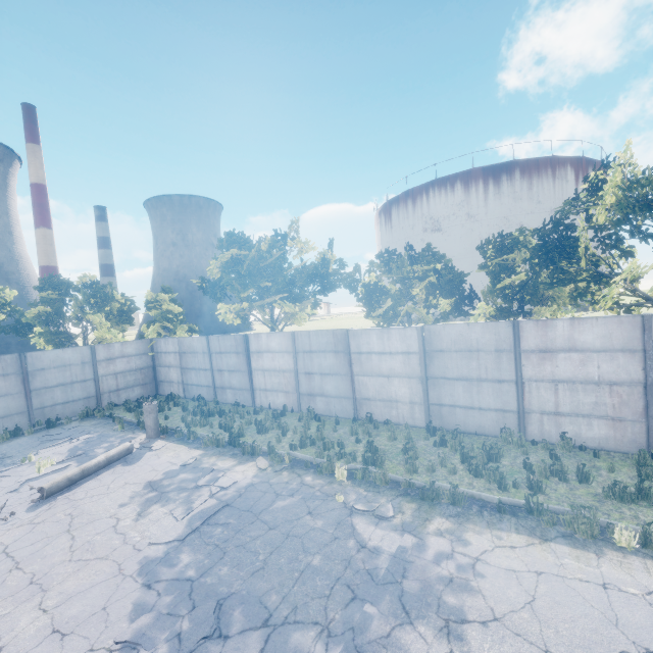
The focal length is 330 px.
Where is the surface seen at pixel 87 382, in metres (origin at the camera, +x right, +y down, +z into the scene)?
(-13.11, 3.05, 17.89)

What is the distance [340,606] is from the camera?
499 centimetres

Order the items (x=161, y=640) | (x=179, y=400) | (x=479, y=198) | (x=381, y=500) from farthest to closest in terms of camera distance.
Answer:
(x=479, y=198) → (x=179, y=400) → (x=381, y=500) → (x=161, y=640)

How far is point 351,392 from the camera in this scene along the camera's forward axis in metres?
13.3

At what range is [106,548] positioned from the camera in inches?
267

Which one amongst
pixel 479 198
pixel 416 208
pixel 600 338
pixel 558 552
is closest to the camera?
pixel 558 552

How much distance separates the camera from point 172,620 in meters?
4.98

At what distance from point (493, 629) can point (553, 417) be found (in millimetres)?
6953

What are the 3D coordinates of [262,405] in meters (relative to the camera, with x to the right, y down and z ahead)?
(-3.15, 3.90, 16.11)

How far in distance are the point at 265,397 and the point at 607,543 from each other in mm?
12903

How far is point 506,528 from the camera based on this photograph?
6.38 m

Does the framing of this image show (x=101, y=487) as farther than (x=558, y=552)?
Yes

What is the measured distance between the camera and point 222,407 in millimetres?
16922

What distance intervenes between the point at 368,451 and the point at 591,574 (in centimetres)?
578

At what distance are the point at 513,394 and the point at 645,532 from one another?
4801 millimetres

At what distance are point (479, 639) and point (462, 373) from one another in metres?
7.49

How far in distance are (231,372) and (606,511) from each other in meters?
15.0

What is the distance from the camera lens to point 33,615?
529cm

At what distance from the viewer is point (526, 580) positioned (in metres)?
5.18

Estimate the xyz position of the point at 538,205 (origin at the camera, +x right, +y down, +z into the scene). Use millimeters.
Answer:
(41378, -23631, 63812)

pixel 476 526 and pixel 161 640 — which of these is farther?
pixel 476 526

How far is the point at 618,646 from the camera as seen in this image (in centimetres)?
411

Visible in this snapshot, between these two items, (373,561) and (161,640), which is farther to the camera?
(373,561)
